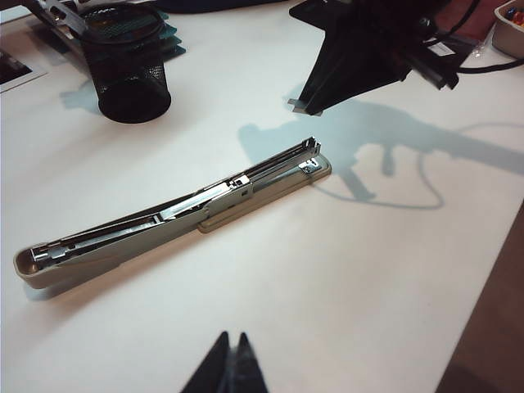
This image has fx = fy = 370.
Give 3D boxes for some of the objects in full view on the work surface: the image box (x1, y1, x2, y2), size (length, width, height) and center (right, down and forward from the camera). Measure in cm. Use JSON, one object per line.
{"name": "long beige stapler", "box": [14, 137, 331, 288], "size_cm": [28.4, 2.7, 4.3], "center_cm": [-5.2, 0.9, 33.3]}

